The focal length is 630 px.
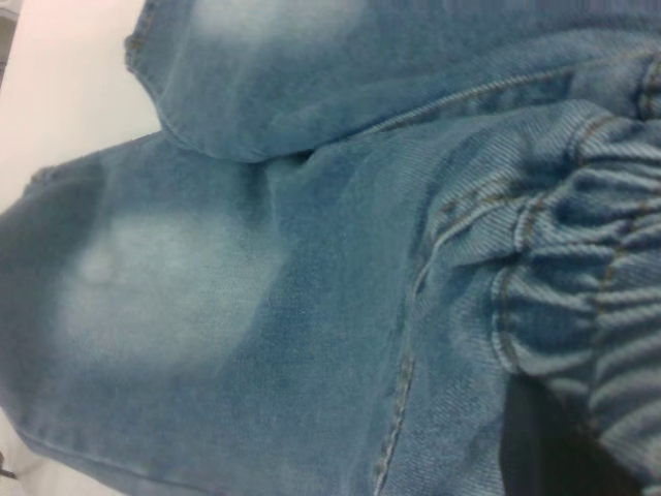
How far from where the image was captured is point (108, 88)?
0.559m

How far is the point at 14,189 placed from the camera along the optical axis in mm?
697

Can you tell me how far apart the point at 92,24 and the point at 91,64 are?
0.145 feet

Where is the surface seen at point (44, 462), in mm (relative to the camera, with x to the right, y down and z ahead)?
(-236, 176, 534)

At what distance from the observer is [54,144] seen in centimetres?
63.3

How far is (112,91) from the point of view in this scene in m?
0.553

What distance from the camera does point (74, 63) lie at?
0.626m

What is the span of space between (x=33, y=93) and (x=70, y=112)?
119 mm

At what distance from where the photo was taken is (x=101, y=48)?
58.4 centimetres

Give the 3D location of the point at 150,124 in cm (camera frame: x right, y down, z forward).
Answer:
(-13.7, -10.1, 49.4)

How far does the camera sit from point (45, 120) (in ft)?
2.165

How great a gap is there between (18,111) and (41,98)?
69 millimetres

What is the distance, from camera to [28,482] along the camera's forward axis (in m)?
0.555

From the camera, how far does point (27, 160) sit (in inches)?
26.90

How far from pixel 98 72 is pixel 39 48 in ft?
0.597

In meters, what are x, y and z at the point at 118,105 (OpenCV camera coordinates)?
(-0.176, -0.126, 0.540)
